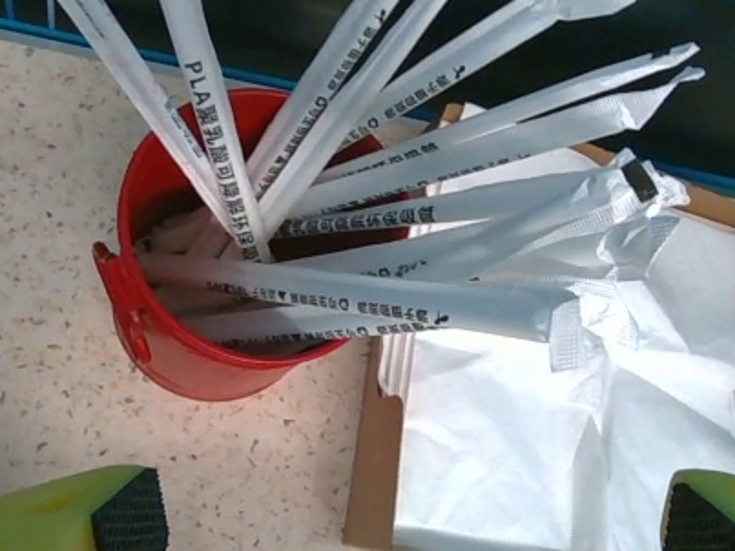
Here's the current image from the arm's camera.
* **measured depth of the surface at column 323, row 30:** 35.6 cm
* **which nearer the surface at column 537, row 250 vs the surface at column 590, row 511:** the surface at column 537, row 250
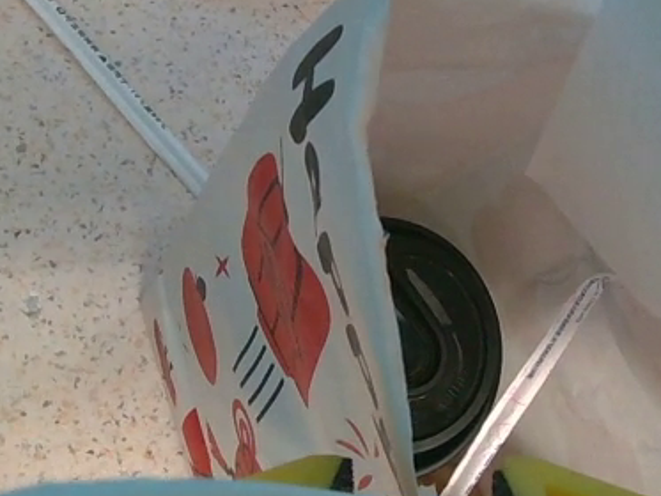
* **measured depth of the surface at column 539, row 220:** 22.9 cm
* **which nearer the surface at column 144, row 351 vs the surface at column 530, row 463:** the surface at column 530, row 463
